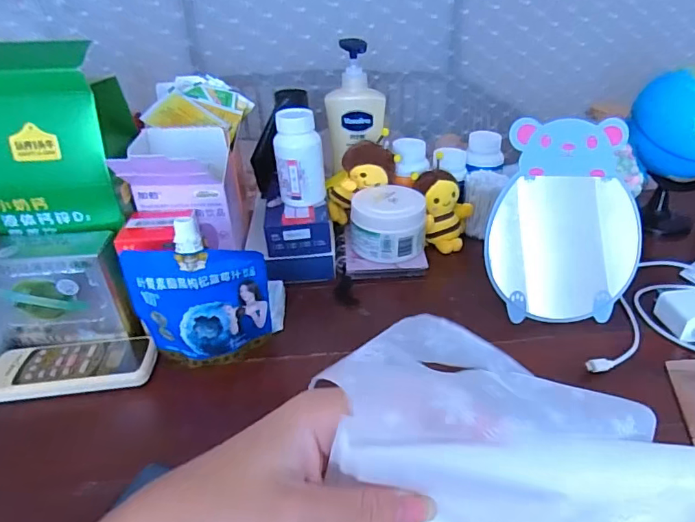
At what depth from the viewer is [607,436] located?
173 mm

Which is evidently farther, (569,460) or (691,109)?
(691,109)

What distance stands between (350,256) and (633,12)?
21.87 inches

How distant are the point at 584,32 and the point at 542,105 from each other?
116 millimetres

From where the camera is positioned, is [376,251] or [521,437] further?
[376,251]

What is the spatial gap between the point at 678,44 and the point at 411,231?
55.0cm

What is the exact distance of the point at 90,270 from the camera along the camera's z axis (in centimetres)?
44.5

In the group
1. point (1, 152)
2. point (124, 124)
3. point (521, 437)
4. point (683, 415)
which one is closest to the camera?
point (521, 437)

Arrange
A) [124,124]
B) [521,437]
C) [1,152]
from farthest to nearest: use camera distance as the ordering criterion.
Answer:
[124,124], [1,152], [521,437]

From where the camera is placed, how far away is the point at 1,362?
1.500ft

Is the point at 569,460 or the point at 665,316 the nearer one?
the point at 569,460

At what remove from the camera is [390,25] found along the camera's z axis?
2.217 feet

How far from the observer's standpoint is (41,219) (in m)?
0.47

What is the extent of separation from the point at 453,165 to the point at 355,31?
240 millimetres

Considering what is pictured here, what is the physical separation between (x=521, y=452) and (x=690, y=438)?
0.30 metres

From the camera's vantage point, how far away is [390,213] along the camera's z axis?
55.7 cm

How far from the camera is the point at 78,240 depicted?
1.512ft

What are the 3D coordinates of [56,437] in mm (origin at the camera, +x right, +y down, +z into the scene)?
(-226, 138, 405)

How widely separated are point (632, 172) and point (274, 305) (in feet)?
1.50

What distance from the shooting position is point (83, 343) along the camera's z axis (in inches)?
18.72

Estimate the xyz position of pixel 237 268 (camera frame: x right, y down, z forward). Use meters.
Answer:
(-0.093, 0.006, 0.426)

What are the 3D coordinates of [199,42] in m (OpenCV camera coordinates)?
(-0.198, -0.297, 0.683)

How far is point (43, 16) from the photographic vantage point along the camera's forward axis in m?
0.66
